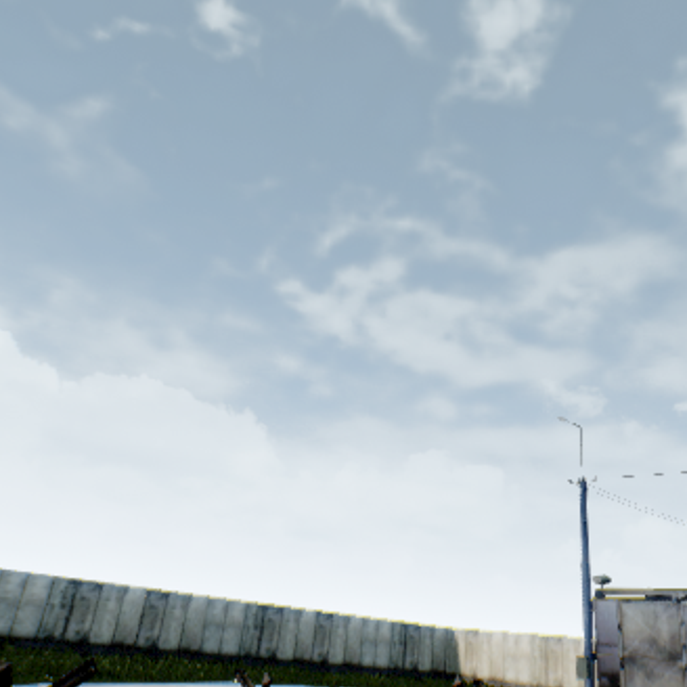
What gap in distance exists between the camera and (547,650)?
42.3 metres

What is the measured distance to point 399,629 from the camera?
46.7m

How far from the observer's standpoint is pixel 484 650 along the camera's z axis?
46.5 metres

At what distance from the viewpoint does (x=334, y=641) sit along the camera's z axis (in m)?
43.9

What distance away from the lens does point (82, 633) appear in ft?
119

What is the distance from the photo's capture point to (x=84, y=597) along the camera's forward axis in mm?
36817

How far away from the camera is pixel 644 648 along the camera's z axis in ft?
122

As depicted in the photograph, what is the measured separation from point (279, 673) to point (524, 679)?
17159 millimetres

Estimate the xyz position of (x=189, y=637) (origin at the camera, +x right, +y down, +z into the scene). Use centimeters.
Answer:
(-822, 1631, 3912)

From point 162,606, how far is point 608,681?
2538 cm

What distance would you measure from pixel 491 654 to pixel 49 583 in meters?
28.1

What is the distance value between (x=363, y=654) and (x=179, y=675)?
18.6 m

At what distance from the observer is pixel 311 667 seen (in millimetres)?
42540

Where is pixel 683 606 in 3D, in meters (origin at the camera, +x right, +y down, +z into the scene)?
(18.65, 14.30, 36.07)

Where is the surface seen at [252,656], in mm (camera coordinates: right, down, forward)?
(-4968, 18178, 40766)

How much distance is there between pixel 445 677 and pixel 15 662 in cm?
3149

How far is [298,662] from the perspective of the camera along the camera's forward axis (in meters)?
42.2
